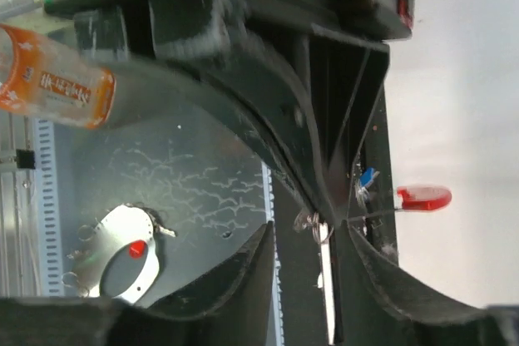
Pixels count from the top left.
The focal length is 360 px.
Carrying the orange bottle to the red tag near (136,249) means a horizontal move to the right in the frame.
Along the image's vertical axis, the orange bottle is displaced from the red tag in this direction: up.
